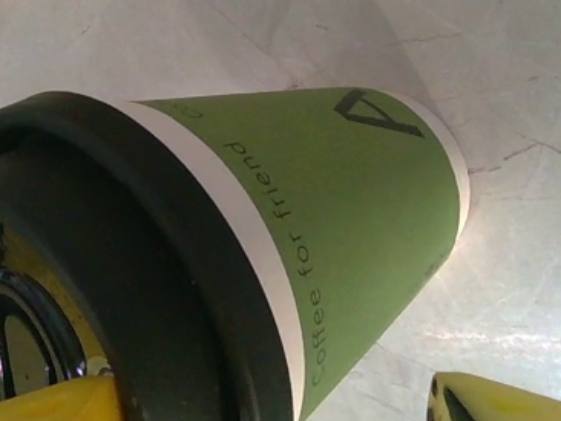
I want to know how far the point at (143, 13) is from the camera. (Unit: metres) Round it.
about 0.25 meters
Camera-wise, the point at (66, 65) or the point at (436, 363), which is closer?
the point at (436, 363)
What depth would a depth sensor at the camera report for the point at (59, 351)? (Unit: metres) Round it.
about 0.10 meters
